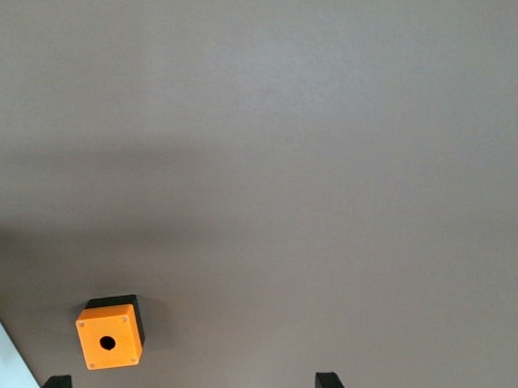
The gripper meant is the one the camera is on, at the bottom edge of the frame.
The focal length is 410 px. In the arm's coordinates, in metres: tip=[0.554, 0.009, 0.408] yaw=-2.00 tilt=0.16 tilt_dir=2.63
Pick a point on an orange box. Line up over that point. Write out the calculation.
Orange box: pixel (109, 324)
Spot straight below the gripper: (214, 190)
Error right in the picture ≈ -0.142 m
Error up in the picture ≈ -0.171 m
Picture right, in the arm's axes = (cos(yaw), sin(yaw)) = (cos(-2.00), sin(-2.00)) = (-0.416, -0.909)
Picture up, in the arm's axes = (-sin(yaw), cos(yaw)) = (0.909, -0.416)
Move = error right · picture right + error up · picture up = -0.142 · (-0.416, -0.909) + (-0.171) · (0.909, -0.416) = (-0.096, 0.200) m
Goal = tip + move = (0.554, 0.009) + (-0.096, 0.200) = (0.458, 0.209) m
Distance to move = √((-0.096)² + 0.200²) = 0.222 m
Lined up to begin with (within 0.02 m)? 0.222 ≥ 0.02, so no
